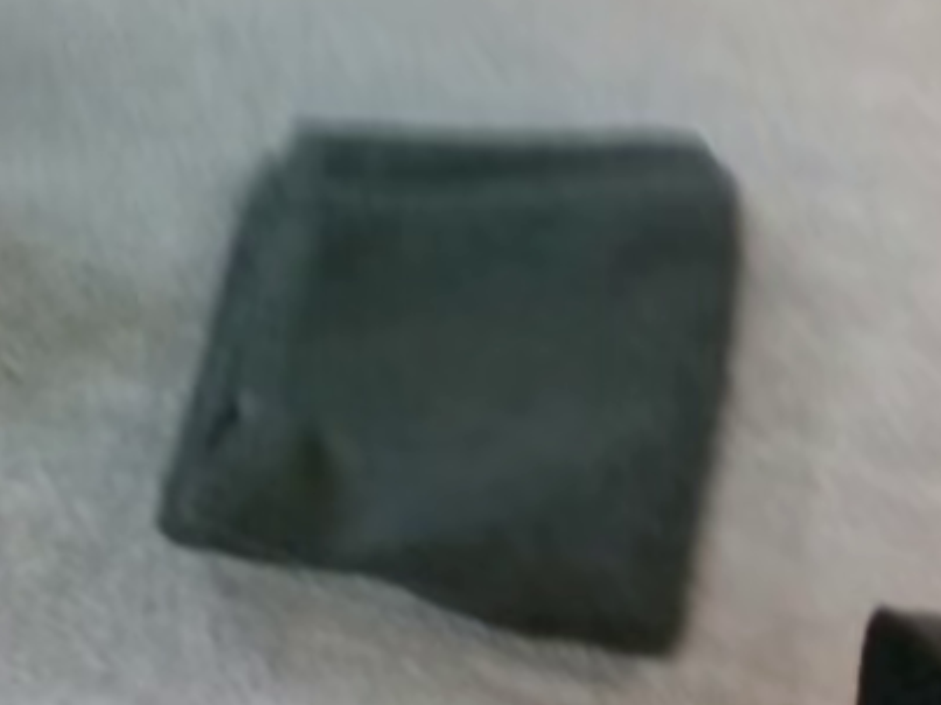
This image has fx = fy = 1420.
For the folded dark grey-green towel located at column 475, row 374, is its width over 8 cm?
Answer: Yes.
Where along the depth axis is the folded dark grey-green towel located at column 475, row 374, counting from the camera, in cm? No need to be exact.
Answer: Maybe 42 cm.
